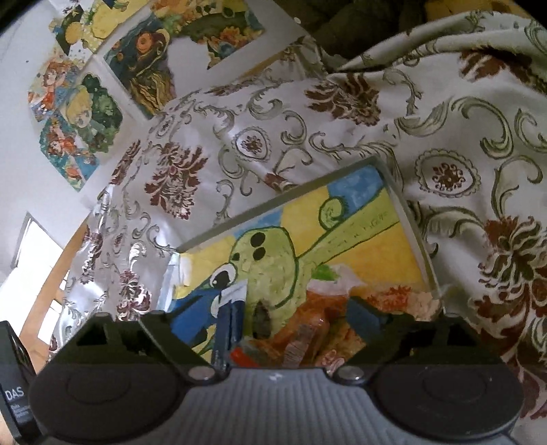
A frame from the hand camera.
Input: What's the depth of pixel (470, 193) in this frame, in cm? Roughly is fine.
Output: Maybe 18 cm.
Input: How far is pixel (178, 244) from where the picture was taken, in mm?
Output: 442 mm, roughly.
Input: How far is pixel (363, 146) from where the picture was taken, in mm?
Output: Looks like 308 mm.
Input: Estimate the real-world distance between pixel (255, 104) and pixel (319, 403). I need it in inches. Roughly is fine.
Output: My estimate is 19 in.
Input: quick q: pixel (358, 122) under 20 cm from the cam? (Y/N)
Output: N
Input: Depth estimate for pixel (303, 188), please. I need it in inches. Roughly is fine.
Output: I'd say 13 in.
